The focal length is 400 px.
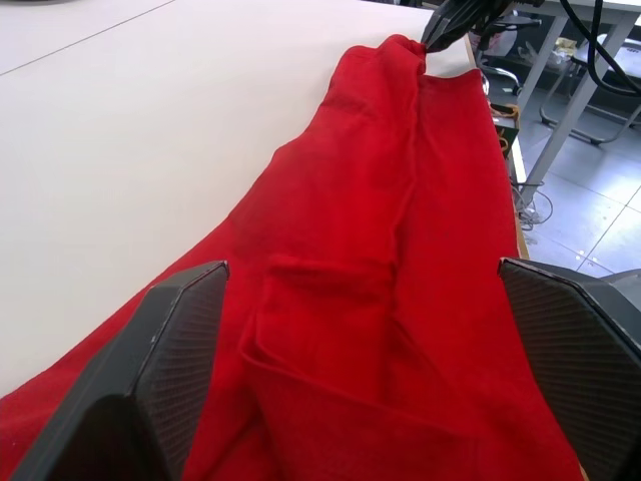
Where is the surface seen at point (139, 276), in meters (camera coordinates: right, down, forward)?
(-0.080, 0.017, 0.176)

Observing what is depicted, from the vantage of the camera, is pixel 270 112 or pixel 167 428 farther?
pixel 270 112

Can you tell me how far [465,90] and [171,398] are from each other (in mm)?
327

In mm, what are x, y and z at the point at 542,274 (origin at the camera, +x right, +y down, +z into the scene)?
(48, 8, 84)

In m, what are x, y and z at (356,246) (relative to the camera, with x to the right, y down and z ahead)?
(0.017, 0.003, 0.184)

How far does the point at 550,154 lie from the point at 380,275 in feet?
4.214

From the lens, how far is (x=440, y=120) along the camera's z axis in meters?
0.288

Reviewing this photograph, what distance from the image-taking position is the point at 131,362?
0.059 m

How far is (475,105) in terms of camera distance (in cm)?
30.1

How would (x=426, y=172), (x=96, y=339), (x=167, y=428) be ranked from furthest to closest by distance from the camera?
(x=426, y=172) → (x=96, y=339) → (x=167, y=428)

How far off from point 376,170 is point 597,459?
18.5 cm

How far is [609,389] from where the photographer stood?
6.3 cm

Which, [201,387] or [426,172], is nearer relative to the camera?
[201,387]

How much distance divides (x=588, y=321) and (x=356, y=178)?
0.165 m

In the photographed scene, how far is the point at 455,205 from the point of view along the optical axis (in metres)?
0.217

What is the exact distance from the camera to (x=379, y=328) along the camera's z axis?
15.2 cm

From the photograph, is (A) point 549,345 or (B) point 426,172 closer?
(A) point 549,345

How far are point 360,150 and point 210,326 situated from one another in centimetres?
18.0

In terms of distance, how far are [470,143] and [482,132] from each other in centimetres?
1.8

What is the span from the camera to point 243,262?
0.172 meters

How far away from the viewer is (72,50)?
1.235ft

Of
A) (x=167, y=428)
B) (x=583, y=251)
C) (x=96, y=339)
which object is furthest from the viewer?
(x=583, y=251)

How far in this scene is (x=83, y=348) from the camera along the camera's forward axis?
0.141m
